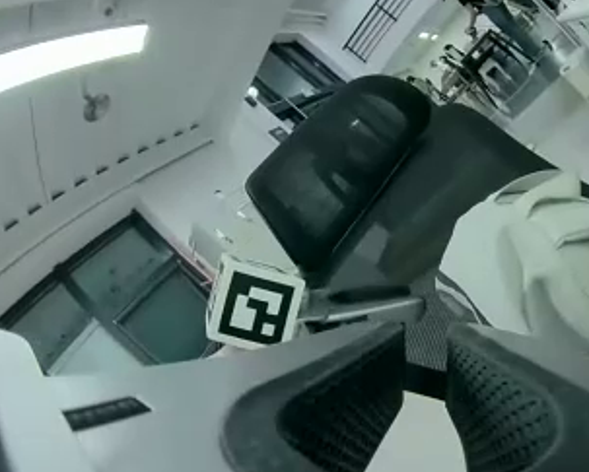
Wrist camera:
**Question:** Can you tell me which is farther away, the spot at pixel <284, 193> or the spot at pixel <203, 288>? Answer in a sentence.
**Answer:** It would be the spot at pixel <203, 288>.

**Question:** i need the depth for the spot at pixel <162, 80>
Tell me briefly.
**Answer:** Depth: 264 cm.

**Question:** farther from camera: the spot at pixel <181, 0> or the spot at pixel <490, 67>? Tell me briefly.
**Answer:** Farther: the spot at pixel <490, 67>

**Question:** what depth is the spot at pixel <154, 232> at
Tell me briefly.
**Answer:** Somewhere near 335 cm.

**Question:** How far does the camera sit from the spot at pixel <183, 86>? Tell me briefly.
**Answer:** 294 cm.

